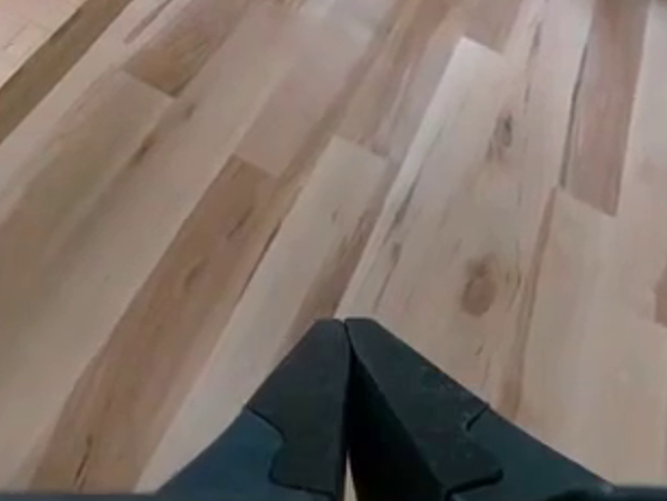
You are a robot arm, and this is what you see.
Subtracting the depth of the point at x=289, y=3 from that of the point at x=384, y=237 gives -9 cm.
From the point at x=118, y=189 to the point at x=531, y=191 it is 24 cm.
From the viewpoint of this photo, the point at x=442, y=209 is 41 cm away.
